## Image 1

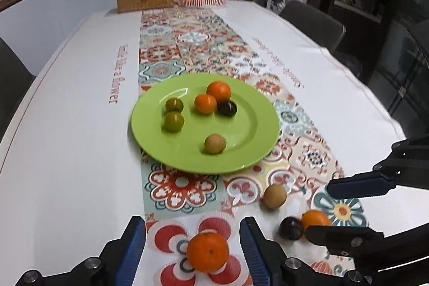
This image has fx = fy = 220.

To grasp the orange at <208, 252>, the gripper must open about 1.6 in.
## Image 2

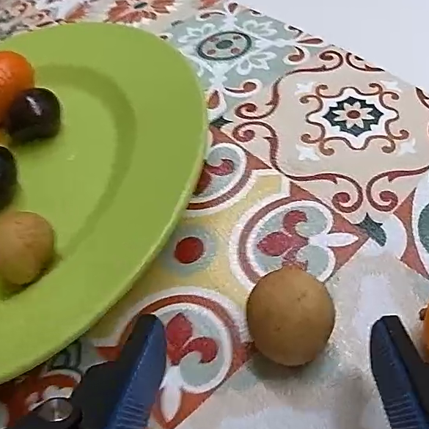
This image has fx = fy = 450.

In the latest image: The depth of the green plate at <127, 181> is 6.8 in.
